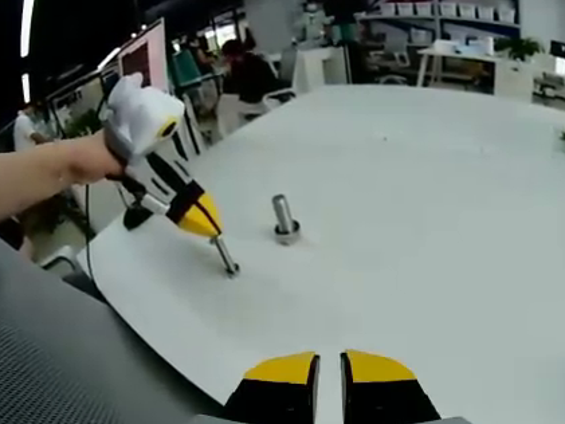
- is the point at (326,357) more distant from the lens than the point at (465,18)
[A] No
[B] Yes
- A
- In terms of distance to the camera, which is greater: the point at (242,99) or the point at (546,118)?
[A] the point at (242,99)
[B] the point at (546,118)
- A
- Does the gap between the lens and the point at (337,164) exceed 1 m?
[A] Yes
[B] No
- B
